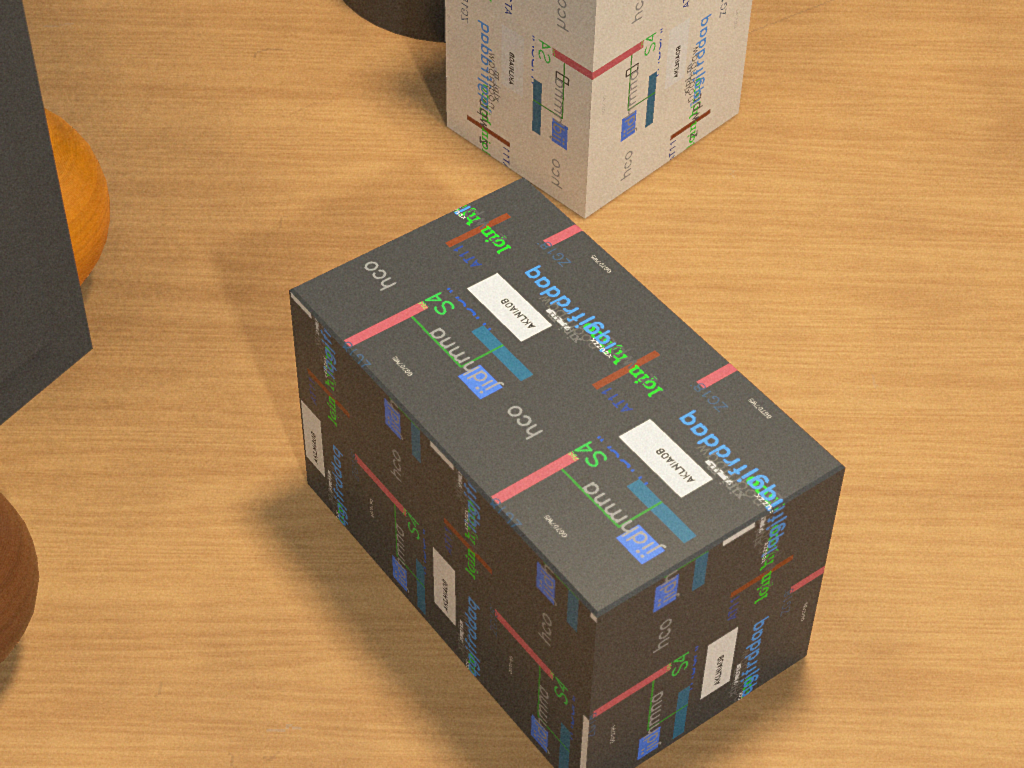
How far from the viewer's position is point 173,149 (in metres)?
0.623

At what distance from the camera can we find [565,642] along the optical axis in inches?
17.06

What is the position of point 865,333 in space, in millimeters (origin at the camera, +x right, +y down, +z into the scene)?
(101, -14, 573)

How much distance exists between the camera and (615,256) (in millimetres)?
593

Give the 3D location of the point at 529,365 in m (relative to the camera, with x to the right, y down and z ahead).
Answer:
(0.004, -0.004, 0.461)

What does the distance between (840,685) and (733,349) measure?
0.115 metres

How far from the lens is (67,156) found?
1.788 ft

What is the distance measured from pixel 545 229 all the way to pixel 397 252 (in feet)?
0.122

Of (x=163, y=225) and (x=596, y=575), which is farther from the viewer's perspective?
(x=163, y=225)

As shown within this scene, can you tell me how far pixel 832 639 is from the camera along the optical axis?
500 mm

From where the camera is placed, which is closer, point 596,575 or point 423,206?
point 596,575

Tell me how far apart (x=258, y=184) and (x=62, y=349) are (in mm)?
223

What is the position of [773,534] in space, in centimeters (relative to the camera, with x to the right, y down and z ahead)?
(5.8, 3.3, 44.1)

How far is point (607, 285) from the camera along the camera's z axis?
1.573ft

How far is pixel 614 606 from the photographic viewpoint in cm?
41.6

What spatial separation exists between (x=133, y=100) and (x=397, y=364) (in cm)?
21.9

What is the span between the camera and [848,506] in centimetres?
52.9

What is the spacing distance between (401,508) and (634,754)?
80 mm

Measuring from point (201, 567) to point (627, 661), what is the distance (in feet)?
0.429

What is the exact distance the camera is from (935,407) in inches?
21.79
